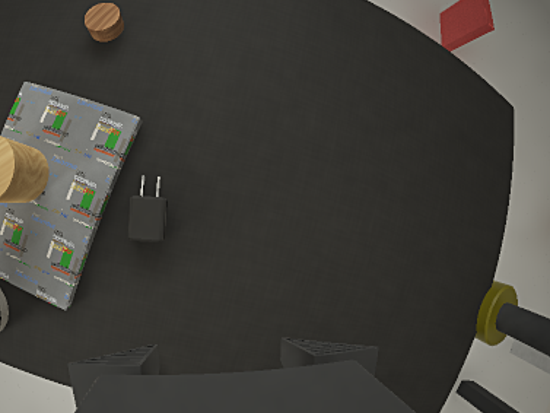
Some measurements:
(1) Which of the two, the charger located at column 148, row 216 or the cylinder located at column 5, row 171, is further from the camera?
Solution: The charger
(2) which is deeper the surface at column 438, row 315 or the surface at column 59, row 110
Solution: The surface at column 438, row 315
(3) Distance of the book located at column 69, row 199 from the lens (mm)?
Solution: 217 mm
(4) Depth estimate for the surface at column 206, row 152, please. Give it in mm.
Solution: 263 mm
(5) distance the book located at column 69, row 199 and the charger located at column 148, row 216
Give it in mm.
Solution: 73 mm
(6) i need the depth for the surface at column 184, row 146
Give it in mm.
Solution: 258 mm
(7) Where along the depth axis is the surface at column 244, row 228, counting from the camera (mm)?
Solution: 272 mm
